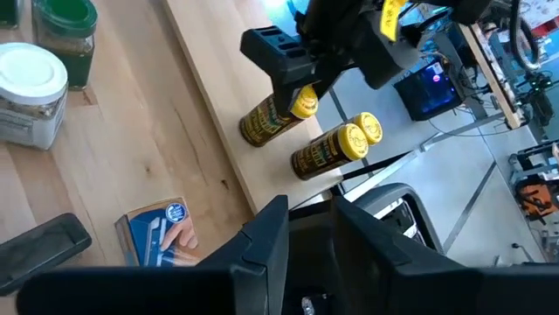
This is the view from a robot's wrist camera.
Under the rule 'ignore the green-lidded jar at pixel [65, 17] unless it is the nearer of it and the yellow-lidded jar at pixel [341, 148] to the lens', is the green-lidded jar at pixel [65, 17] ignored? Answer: No
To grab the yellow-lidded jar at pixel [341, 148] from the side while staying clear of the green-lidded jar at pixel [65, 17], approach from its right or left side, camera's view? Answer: Right
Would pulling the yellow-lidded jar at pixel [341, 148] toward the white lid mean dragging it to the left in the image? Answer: Yes
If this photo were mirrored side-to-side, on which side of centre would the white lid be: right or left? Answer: Right
